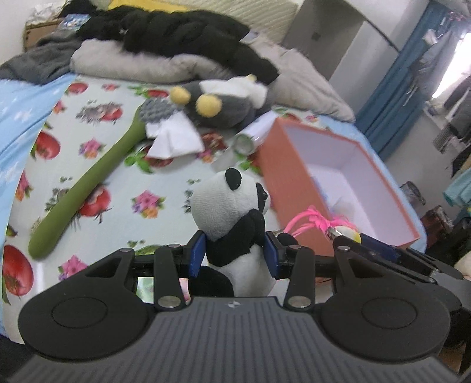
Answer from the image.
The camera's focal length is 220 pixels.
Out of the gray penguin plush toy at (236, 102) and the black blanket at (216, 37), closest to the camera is the gray penguin plush toy.
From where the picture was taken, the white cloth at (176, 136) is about 427 millimetres away.
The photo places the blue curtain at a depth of 1932 millimetres.
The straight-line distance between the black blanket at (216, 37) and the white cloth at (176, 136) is 435 millimetres.
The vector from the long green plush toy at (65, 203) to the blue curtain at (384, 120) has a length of 2635 millimetres.
